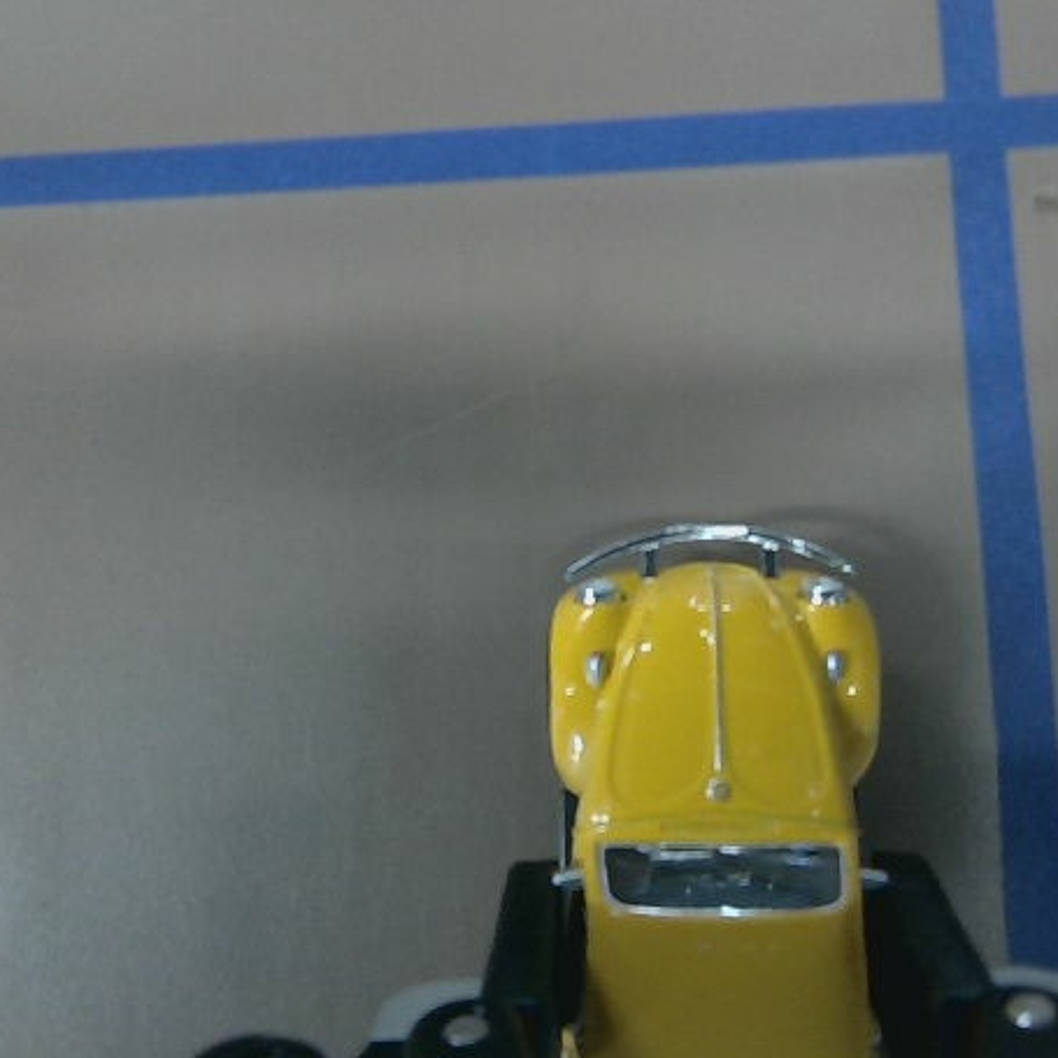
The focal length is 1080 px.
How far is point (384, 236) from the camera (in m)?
0.200
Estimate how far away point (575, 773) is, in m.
0.153
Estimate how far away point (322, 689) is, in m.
0.187
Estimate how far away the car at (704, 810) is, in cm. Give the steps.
Physical size ≈ 3.7 cm
Endpoints: (575, 810), (854, 810)
Size in the image = 854 - 575 = 279 px
Distance from the camera = focal length · physical size / size in the image = 1080 · 3.7 / 279 = 14.3 cm
